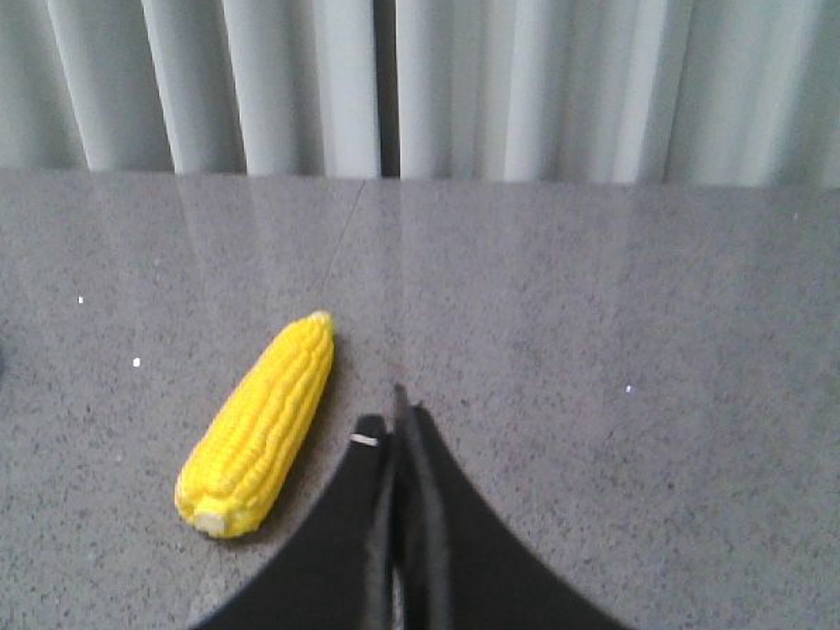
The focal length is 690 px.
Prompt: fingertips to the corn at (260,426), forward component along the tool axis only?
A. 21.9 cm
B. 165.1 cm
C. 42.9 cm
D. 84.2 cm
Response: A

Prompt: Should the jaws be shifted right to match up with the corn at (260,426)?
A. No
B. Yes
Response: A

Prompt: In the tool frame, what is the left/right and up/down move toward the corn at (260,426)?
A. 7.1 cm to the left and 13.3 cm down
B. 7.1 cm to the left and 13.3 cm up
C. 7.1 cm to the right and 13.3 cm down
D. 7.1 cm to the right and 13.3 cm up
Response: A

